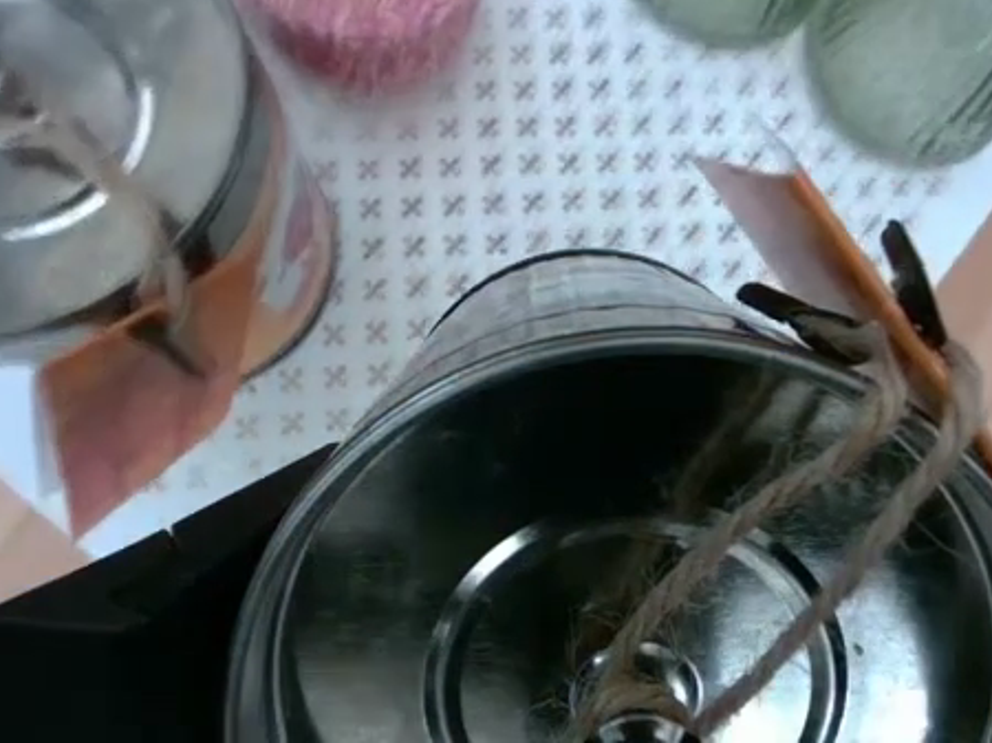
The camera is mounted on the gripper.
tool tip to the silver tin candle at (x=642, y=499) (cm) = 3.4
